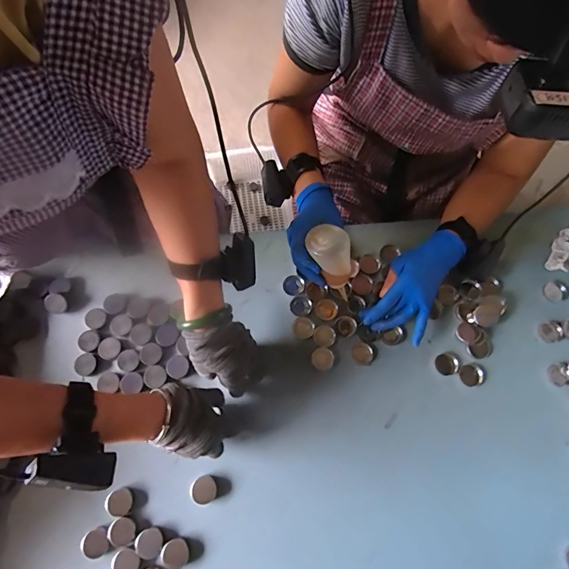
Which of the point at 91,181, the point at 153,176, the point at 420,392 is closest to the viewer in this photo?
the point at 91,181

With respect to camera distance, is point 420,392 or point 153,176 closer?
point 153,176

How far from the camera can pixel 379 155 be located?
0.701 meters

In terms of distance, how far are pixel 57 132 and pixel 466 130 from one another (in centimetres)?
50.6

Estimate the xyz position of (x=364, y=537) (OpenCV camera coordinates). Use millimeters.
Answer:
(107, 338, 500)

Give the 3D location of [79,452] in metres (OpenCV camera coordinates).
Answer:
(-0.194, 0.159, 0.353)

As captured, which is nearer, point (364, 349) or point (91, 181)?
point (91, 181)

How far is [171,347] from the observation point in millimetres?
558

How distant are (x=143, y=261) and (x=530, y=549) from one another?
27.07 inches

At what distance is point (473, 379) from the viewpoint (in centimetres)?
55.7

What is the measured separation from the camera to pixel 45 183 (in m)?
0.260

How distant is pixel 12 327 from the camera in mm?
574

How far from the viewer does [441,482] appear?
0.520 meters

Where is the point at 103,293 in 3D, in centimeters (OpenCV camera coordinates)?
(-28.4, 1.5, 58.6)

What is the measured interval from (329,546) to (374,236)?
1.492ft

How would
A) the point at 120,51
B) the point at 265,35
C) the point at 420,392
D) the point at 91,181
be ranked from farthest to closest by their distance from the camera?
the point at 265,35, the point at 420,392, the point at 91,181, the point at 120,51

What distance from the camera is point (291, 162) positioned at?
0.585 m

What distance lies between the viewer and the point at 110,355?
21.92 inches

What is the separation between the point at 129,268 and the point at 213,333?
0.755 feet

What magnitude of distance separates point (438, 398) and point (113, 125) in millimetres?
536

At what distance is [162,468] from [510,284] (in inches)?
23.70

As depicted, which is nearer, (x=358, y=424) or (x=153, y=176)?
(x=153, y=176)

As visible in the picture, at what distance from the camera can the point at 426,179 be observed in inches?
27.98
